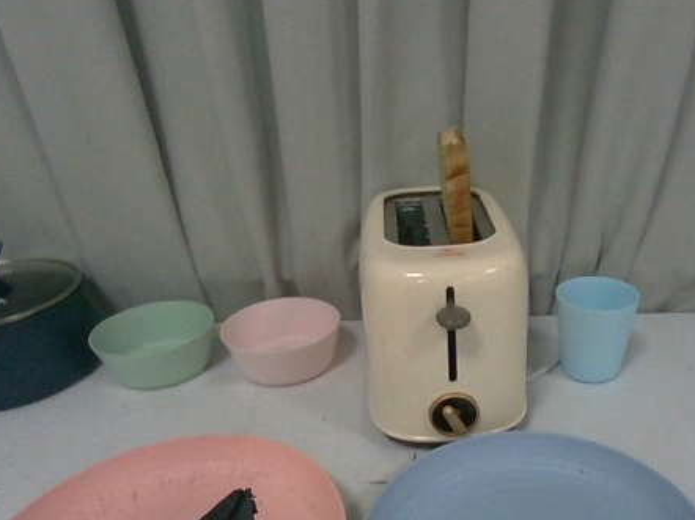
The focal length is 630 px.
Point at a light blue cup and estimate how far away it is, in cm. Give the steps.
Position in the image: (598, 307)
Edge pixels: (598, 277), (598, 382)
Span in pixels = 382 - 277 = 105 px
Actual span ≈ 10.3 cm
Depth = focal length × actual span / span in pixels = 630 × 10.3 / 105 = 61.8 cm
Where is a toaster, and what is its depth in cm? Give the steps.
Position in the image: (444, 305)
Edge pixels: (364, 314), (527, 314)
Span in pixels = 527 - 364 = 163 px
Actual span ≈ 12.5 cm
Depth = focal length × actual span / span in pixels = 630 × 12.5 / 163 = 48.3 cm
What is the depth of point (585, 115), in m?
0.574
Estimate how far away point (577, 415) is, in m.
0.560
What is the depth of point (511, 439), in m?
0.486
